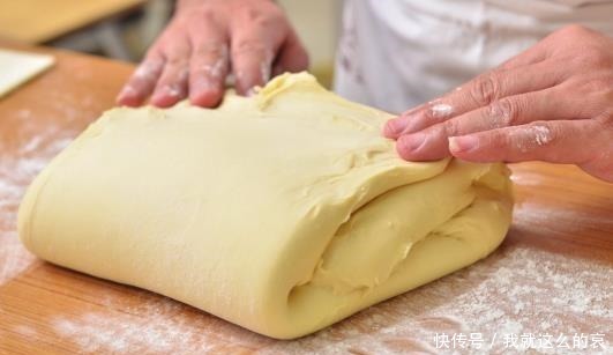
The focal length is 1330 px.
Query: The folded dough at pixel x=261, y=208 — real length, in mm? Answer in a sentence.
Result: The longest measurement of the folded dough at pixel x=261, y=208 is around 250 mm.
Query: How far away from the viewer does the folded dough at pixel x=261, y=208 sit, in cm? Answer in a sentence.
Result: From the lens, the folded dough at pixel x=261, y=208 is about 66.1 cm away.
